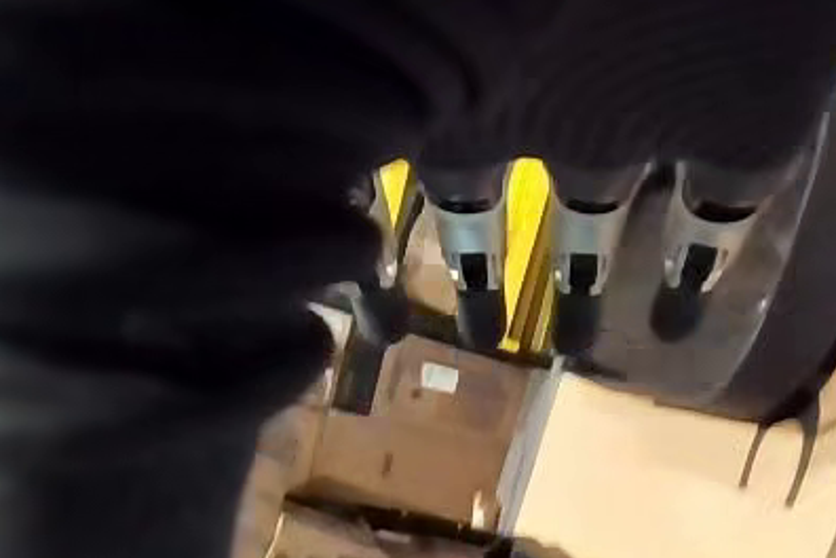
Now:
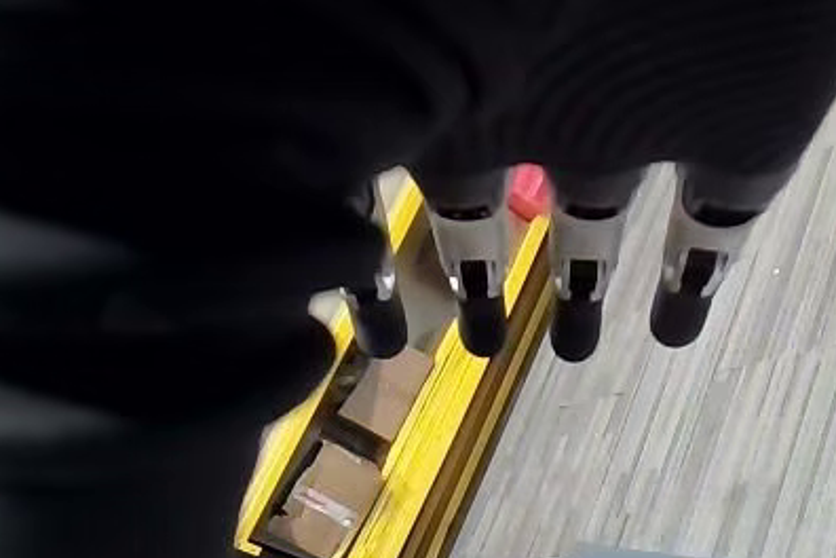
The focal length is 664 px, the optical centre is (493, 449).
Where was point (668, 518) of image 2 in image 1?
hidden
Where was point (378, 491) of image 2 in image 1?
hidden
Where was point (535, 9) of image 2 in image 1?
on the gripper
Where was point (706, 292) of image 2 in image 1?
on the gripper
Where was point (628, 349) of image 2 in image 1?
hidden
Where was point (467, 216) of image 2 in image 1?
on the gripper
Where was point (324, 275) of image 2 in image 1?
on the gripper
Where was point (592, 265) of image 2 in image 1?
on the gripper
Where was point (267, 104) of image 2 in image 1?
on the gripper
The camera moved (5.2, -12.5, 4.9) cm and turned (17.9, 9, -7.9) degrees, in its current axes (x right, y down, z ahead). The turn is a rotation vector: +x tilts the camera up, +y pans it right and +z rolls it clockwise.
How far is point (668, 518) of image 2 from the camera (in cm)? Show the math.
In image 1: hidden, so can't triangulate
Depth: about 118.4 cm
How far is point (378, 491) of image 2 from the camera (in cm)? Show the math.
In image 1: hidden, so can't triangulate
Depth: about 179.1 cm
